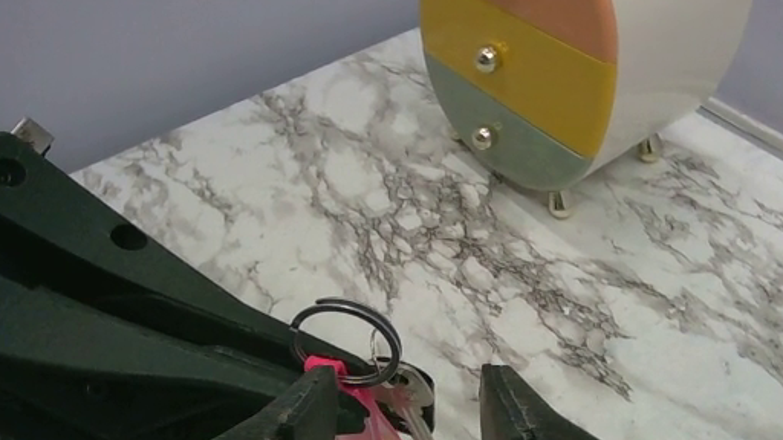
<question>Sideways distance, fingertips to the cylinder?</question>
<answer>10.9 cm to the right, approximately.</answer>
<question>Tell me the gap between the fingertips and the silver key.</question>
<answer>The gap is 2.7 cm.</answer>
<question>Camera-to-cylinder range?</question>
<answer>About 42.0 cm from the camera.</answer>
